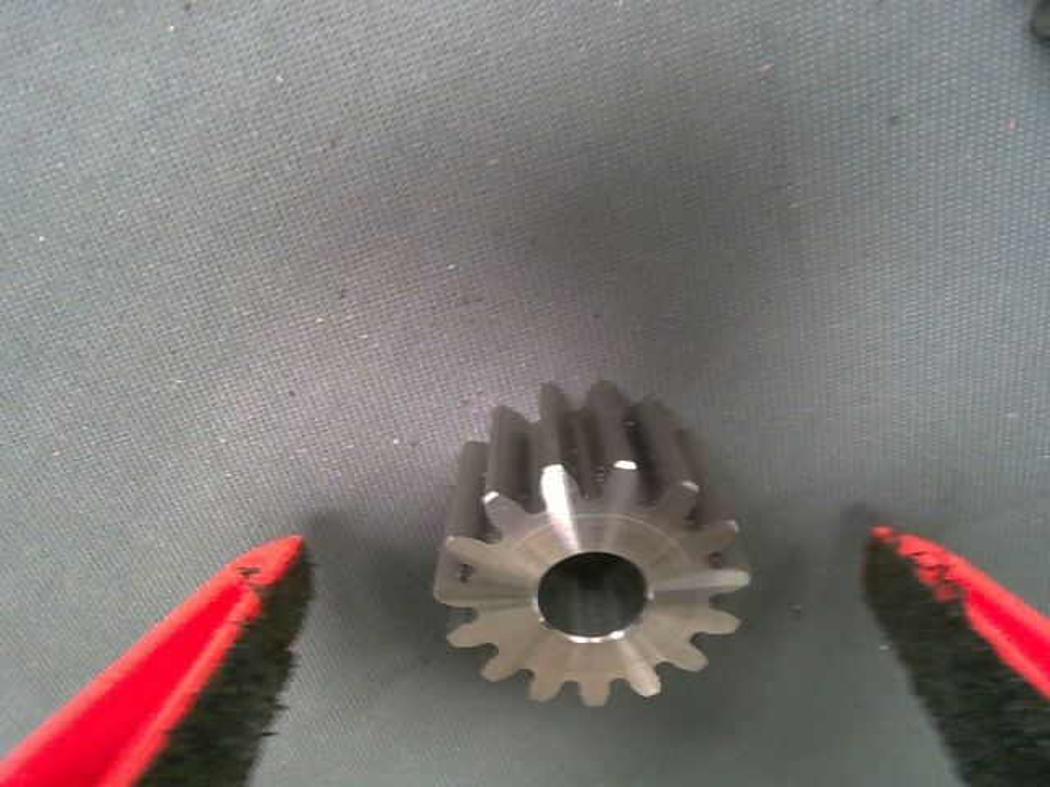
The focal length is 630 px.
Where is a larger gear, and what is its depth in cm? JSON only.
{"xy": [607, 541], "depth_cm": 8.0}
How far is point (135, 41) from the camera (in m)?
0.08
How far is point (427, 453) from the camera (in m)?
0.10
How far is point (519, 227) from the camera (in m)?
0.09
